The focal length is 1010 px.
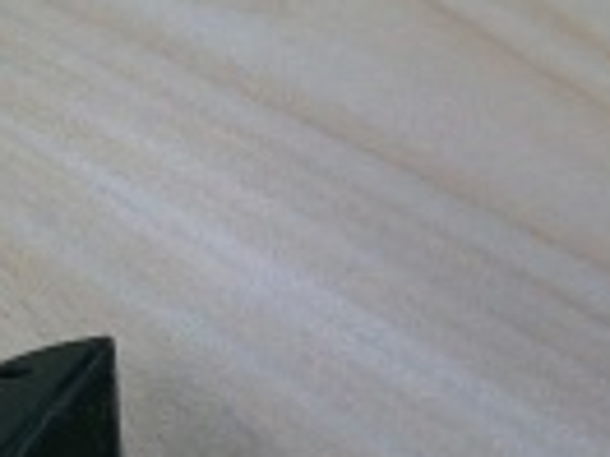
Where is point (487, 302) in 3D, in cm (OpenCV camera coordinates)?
(2.2, 0.9, 11.8)

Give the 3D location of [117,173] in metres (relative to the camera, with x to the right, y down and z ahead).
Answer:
(-0.023, -0.007, 0.133)

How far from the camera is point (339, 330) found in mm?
117

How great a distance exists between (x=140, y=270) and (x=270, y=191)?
19 mm

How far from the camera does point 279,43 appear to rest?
144 mm

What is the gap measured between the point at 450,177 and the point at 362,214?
1.3 cm

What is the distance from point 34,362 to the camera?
8.4 centimetres

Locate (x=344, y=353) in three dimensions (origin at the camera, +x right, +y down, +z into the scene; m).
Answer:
(0.005, 0.015, 0.116)

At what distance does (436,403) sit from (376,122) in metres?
0.04

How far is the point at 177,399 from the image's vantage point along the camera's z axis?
0.11 m

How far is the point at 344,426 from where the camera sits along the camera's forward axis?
11.1 cm

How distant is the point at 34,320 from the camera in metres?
0.12

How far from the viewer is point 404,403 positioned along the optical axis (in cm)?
11.1

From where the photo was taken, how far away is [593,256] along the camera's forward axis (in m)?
0.12

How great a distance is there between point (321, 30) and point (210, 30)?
1.6 centimetres

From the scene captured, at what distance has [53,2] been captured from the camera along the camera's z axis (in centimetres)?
15.1
